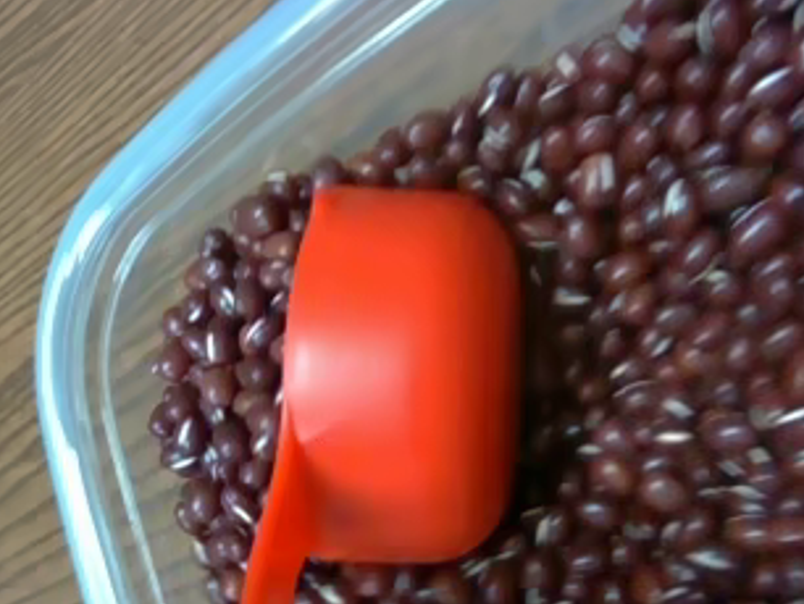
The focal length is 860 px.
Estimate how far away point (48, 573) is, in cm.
28.0
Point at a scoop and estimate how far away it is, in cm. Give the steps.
Pixel: (403, 340)
Endpoints: (280, 422), (514, 459)
Span in pixels = √((514 − 280)² + (459 − 422)²) = 237 px
Actual span ≈ 3.4 cm
Distance from the camera = focal length × actual span / span in pixels = 860 × 3.4 / 237 = 12.3 cm
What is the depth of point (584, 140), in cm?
12.8
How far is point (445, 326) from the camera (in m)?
0.12
